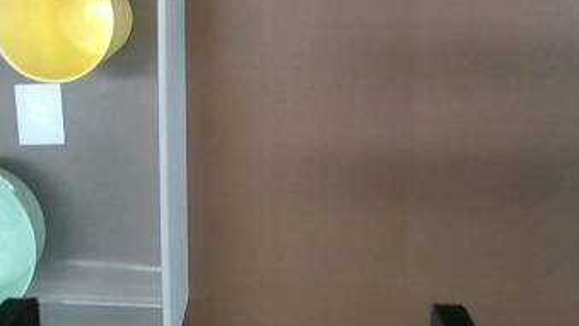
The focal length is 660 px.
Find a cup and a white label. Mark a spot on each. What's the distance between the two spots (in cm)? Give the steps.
Cup: pixel (58, 19), depth ≈ 47.8 cm
White label: pixel (40, 116), depth ≈ 49.5 cm
Gap across the image ≈ 7.4 cm
Depth gap = 49.5 - 47.8 = 1.7 cm
Straight-line distance = sqrt(gap across the image^2 + depth gap^2) = sqrt(7.4^2 + 1.7^2) = 7.6 cm
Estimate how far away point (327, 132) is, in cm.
48.4
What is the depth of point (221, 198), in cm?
49.4
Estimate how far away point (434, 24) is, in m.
0.471
